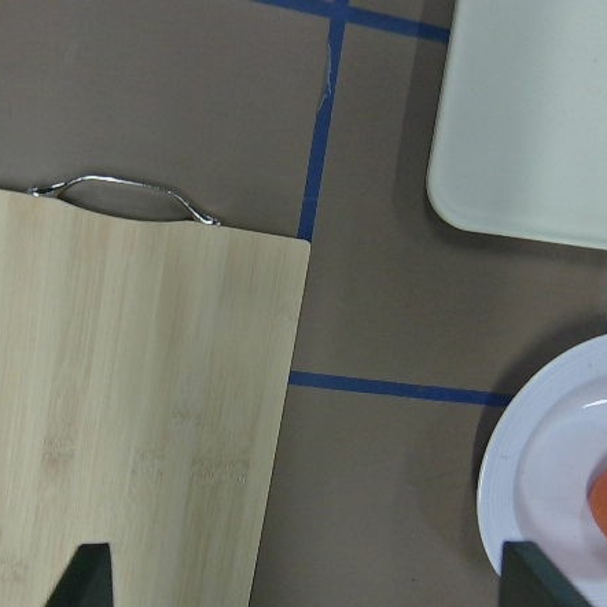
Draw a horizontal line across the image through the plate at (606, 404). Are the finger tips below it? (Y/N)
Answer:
Y
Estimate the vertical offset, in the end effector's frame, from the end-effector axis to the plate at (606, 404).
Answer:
2.8 cm down
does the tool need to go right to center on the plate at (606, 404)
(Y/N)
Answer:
Y
